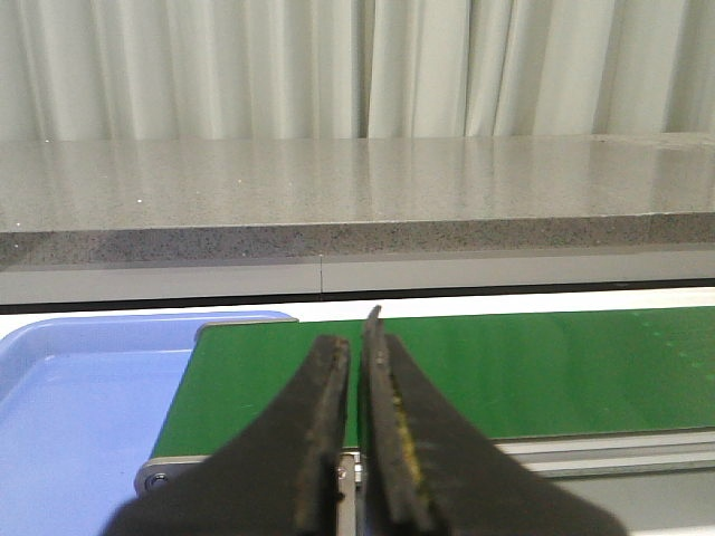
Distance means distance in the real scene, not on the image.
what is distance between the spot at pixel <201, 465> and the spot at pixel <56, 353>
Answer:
52.2 centimetres
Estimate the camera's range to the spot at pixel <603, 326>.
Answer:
42.8 centimetres
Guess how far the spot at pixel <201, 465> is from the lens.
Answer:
6.8 centimetres
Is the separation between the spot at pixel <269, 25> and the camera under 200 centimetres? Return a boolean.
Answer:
true
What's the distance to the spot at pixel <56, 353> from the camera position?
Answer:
51.3 centimetres
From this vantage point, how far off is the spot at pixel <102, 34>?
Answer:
106.6 centimetres
